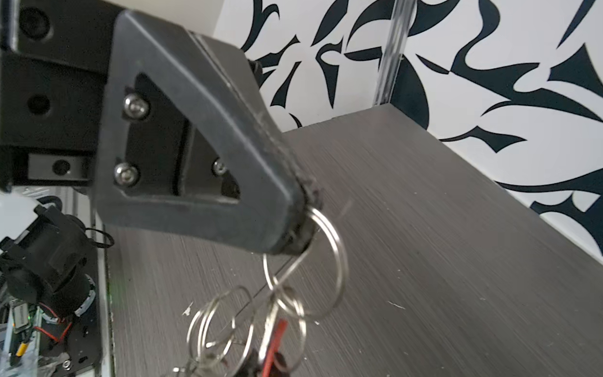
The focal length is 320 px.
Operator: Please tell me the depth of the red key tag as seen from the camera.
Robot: 9.1 centimeters.
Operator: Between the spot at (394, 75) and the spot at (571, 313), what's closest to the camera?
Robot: The spot at (571, 313).
